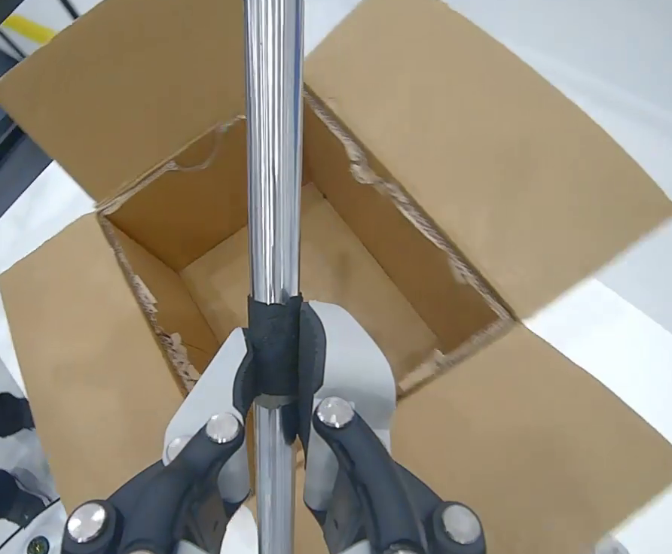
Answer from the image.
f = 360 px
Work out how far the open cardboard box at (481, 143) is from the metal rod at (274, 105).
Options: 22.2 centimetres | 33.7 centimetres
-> 22.2 centimetres
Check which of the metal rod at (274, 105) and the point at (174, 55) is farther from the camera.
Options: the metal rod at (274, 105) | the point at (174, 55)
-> the point at (174, 55)
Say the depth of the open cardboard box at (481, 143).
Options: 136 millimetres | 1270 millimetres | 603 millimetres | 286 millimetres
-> 286 millimetres
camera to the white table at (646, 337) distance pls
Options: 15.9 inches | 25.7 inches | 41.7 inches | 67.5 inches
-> 15.9 inches
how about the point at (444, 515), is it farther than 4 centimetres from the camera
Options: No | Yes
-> Yes
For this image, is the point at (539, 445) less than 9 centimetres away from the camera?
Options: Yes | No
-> No
